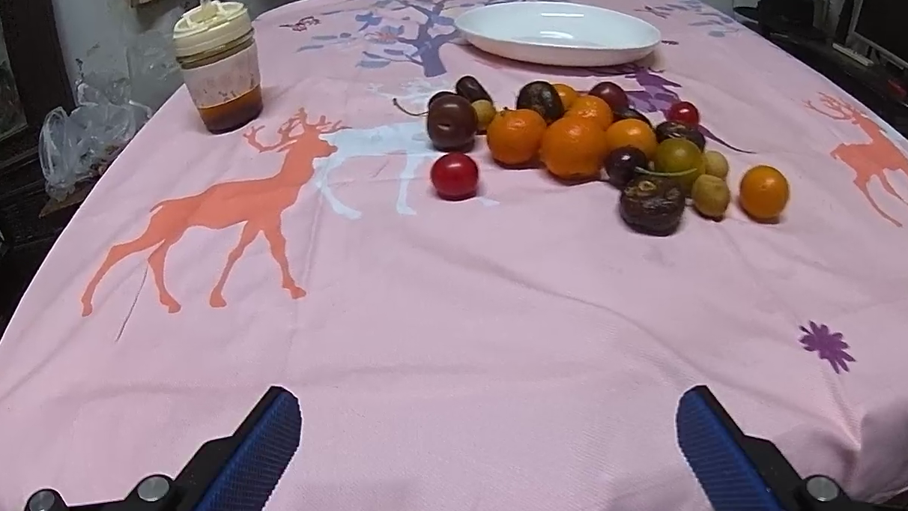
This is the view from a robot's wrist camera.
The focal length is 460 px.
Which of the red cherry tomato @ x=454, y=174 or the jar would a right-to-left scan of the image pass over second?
the jar
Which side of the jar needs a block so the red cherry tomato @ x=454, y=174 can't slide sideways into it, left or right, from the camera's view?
right
